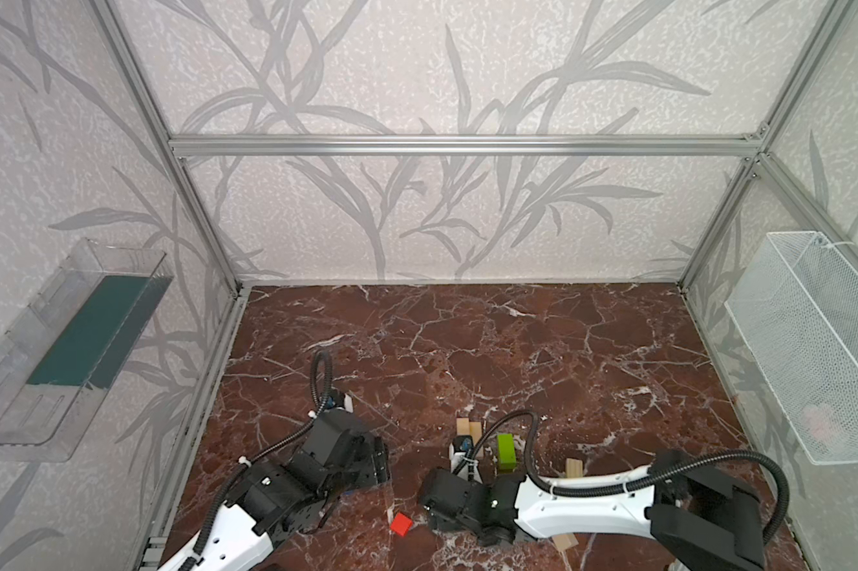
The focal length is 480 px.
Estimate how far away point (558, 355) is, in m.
1.100
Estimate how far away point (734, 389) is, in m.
1.093
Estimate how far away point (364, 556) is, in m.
0.820
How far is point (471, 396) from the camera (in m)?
1.030
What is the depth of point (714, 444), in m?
0.959
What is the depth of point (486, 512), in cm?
61.7
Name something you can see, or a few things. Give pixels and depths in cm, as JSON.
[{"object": "red block", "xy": [401, 523], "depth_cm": 84.9}]
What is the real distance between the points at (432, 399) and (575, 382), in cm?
32.1
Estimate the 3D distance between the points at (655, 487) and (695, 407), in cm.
61.9
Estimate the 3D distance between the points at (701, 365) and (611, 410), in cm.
26.2
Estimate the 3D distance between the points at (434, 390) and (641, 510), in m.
0.604
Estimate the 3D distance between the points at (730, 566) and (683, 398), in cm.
63.6
